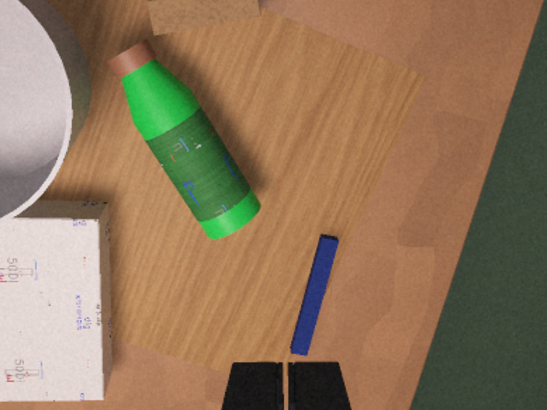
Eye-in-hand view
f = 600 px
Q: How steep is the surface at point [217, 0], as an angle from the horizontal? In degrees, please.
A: 0
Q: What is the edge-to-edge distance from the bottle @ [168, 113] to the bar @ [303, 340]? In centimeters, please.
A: 5.7
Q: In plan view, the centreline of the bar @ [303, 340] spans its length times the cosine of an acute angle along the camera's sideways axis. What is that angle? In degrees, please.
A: 77
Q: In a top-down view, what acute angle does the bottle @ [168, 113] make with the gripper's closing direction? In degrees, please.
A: 61
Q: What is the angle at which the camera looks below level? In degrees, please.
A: 70
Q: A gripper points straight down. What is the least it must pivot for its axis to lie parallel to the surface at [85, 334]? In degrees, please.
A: 90
